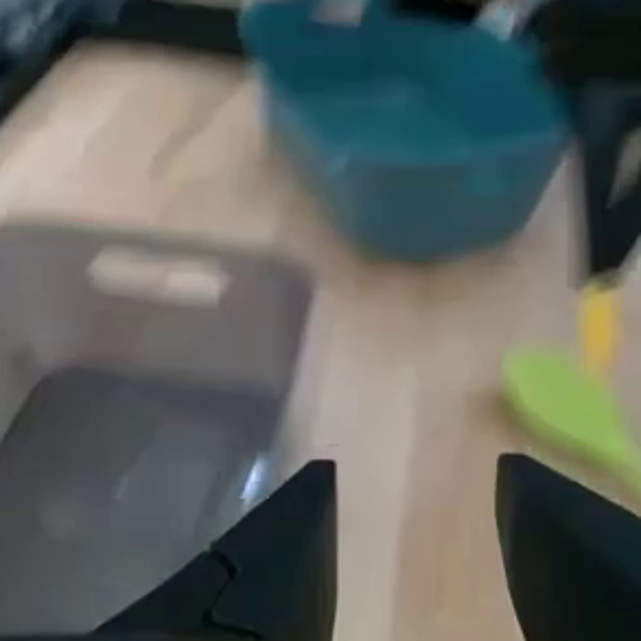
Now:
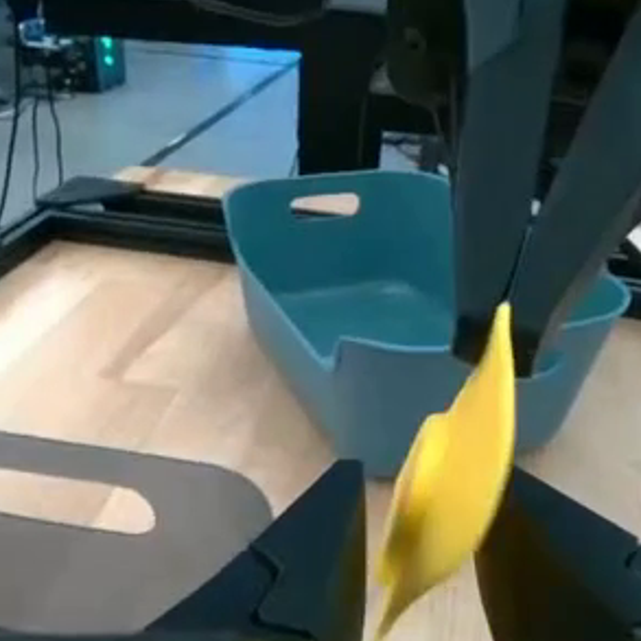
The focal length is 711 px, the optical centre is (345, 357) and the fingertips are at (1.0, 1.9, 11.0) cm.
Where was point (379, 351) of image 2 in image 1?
[384, 164]
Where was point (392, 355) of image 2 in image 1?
[395, 168]
